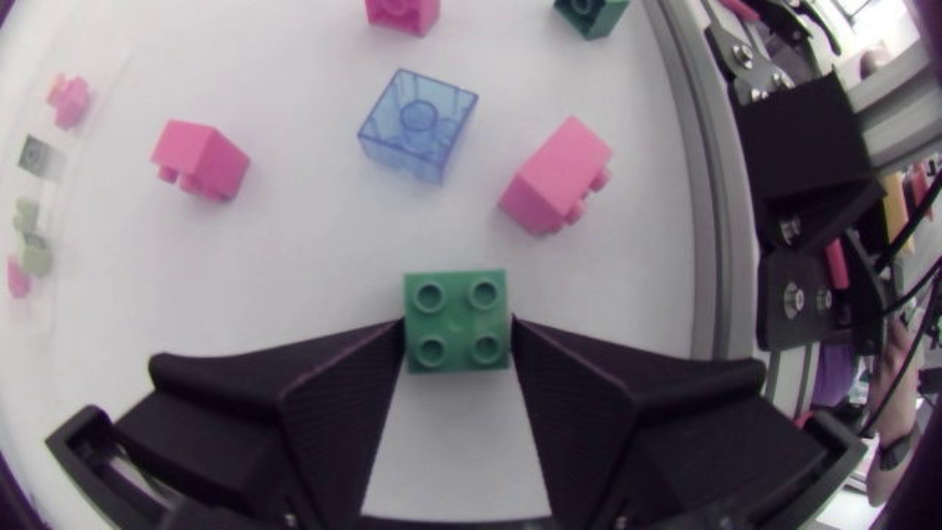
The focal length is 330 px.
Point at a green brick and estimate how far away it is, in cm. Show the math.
Position in the image: (458, 308)
Opposite edges: (406, 323), (507, 319)
Size in the image = sqrt((507 - 406)**2 + (323 - 319)**2) = 101 px
Physical size ~ 3.1 cm
Depth = focal length * physical size / size in the image = 330 * 3.1 / 101 = 10.1 cm
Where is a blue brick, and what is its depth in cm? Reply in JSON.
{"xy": [417, 124], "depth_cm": 10.6}
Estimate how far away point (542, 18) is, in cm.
14.7
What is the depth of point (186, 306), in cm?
10.8
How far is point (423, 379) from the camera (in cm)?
11.2
